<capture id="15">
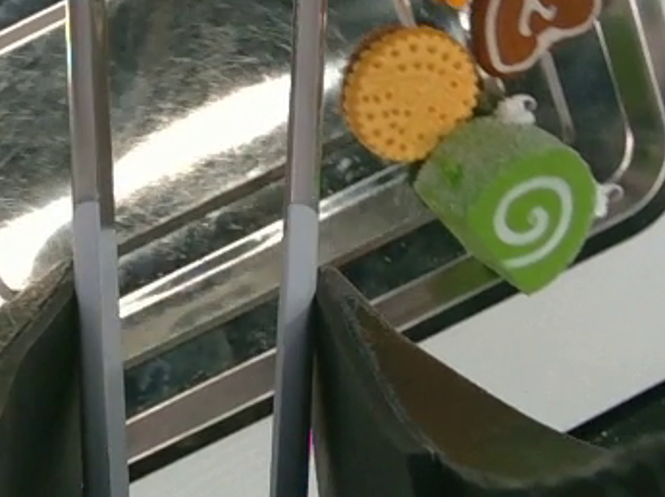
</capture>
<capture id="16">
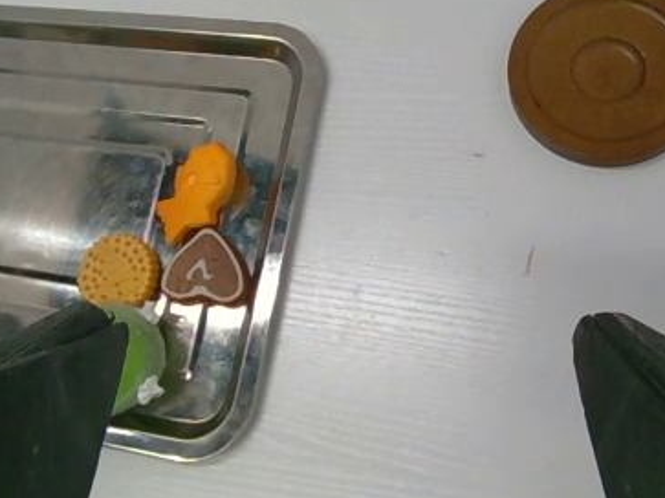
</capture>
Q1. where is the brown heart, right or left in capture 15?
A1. right

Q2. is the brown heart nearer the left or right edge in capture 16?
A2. left

